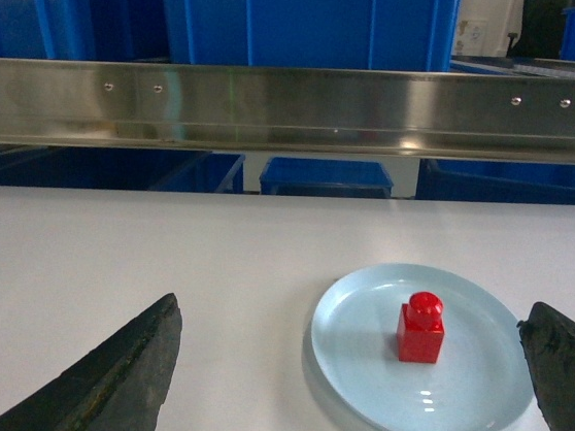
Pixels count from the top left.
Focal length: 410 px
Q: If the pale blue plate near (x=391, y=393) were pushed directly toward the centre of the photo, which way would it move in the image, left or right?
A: left
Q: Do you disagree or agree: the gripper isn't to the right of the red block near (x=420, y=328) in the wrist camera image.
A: agree
